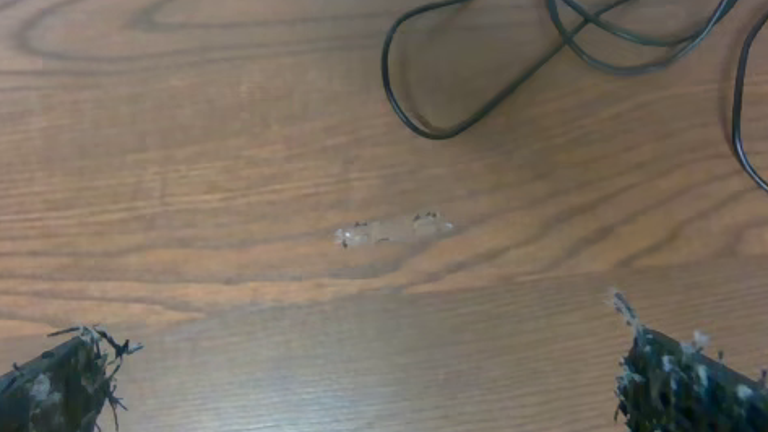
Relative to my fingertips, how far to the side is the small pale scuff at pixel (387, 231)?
25 mm to the right.
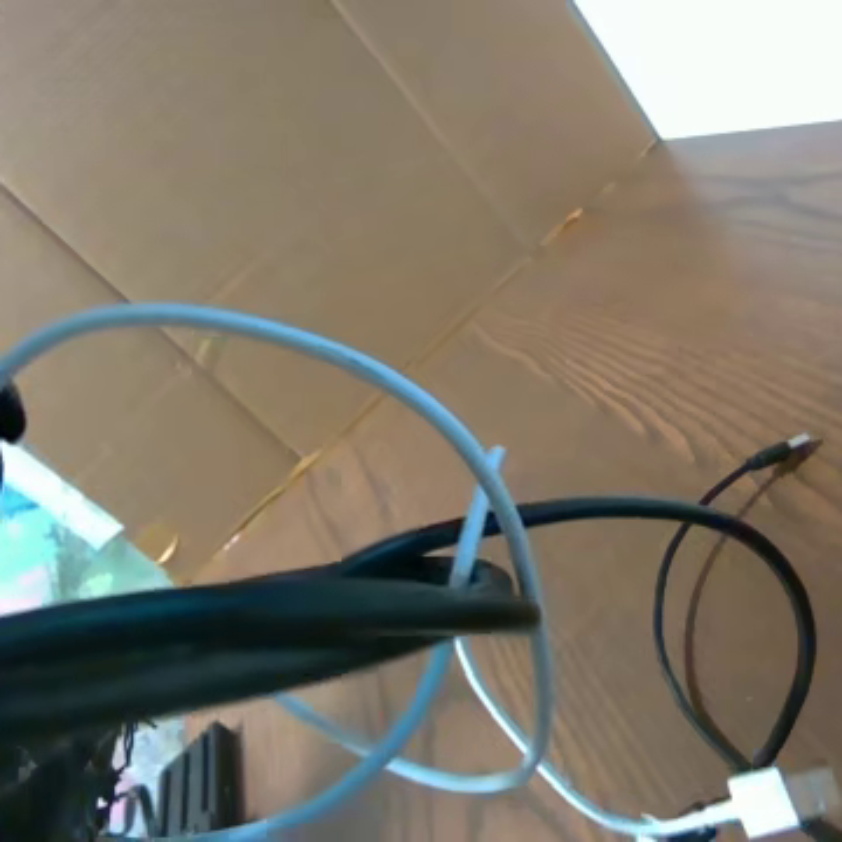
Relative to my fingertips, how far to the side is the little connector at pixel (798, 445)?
175 mm to the right.
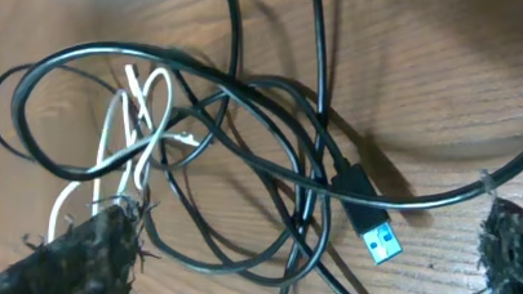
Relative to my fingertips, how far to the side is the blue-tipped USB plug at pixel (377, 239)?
33 mm to the right.
